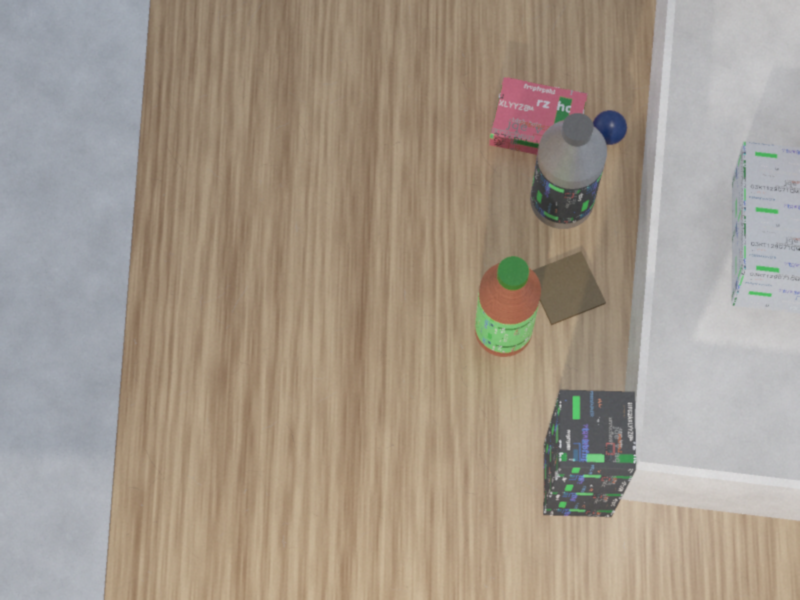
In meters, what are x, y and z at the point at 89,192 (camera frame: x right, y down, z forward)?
(-0.504, -0.175, 2.736)

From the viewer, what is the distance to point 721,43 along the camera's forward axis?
186.1 centimetres

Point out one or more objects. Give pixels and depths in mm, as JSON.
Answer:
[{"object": "ball", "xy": [611, 126], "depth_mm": 1790}, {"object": "box", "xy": [589, 453], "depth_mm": 1506}]

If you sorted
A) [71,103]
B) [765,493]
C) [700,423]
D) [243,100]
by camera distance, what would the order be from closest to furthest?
[765,493] → [700,423] → [243,100] → [71,103]

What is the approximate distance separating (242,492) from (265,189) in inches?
13.07

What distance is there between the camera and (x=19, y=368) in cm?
263.4

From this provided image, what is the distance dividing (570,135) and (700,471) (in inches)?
13.56

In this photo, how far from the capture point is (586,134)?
1.632m

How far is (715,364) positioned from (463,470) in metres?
0.283

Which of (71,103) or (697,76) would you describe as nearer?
(697,76)

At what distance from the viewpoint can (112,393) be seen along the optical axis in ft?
8.594

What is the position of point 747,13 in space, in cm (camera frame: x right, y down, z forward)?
(38.6, -31.9, 187.4)

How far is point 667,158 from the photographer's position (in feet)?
5.951

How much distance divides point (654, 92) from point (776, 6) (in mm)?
209

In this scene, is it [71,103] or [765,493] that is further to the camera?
[71,103]

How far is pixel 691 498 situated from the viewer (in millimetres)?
1652

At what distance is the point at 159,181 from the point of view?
1810mm

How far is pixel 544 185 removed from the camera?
1.712 meters
